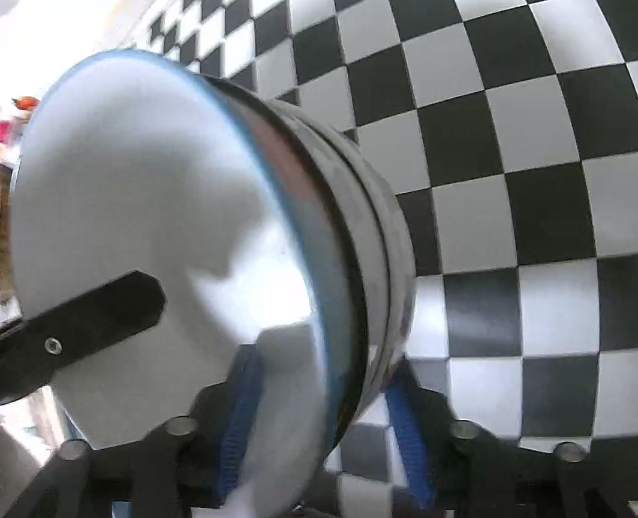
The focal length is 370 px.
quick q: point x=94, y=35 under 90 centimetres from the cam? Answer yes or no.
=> yes
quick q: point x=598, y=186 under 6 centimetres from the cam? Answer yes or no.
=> no
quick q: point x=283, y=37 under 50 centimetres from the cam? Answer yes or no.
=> yes
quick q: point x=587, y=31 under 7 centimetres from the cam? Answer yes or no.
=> no
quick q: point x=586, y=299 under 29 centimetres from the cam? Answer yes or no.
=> yes
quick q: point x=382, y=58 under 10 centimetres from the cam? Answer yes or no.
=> no
